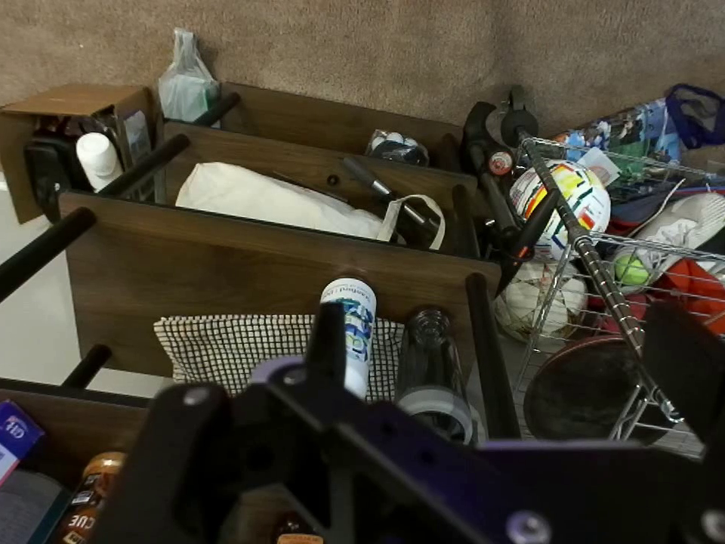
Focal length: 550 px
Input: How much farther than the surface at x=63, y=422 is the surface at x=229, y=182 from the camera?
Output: 1.10 m.
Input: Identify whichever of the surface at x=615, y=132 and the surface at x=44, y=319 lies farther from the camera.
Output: The surface at x=615, y=132.
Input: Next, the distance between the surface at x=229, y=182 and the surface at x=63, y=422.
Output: 1.16 m.
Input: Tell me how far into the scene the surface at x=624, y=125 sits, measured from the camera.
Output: 1.93 m.
